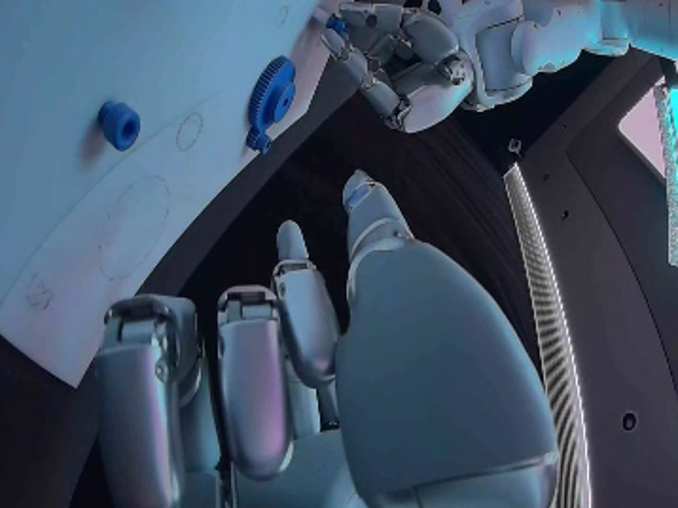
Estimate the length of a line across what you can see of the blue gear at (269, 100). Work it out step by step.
Real span ≈ 7.4 cm
Edge pixels: (248, 144), (290, 61)
Apparent span = √((290 - 248)² + (144 - 61)²) = 93 px
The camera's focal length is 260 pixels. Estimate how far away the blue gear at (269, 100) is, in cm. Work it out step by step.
Distance = focal length · real span / apparent span = 260 · 7.4 / 93 = 20.7 cm
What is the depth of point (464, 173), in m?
1.716
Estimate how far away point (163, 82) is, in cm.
9.1
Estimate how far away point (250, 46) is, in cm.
14.2
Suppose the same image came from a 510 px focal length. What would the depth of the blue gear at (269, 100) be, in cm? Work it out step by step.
Distance = focal length · real span / apparent span = 510 · 7.4 / 93 = 40.6 cm
